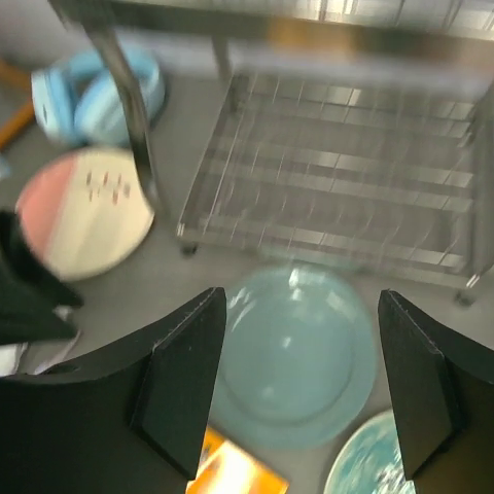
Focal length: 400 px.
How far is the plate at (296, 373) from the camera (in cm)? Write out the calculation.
Physical size ≈ 22.0 cm
Edge pixels: (285, 447), (310, 266)
Apparent size = √((310 - 285)² + (447 - 266)²) = 183 px
Distance from the camera = focal length × physical size / apparent size = 400 × 22.0 / 183 = 48.1 cm
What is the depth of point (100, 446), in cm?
6.2
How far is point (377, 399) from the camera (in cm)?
47.8
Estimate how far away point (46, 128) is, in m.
0.57
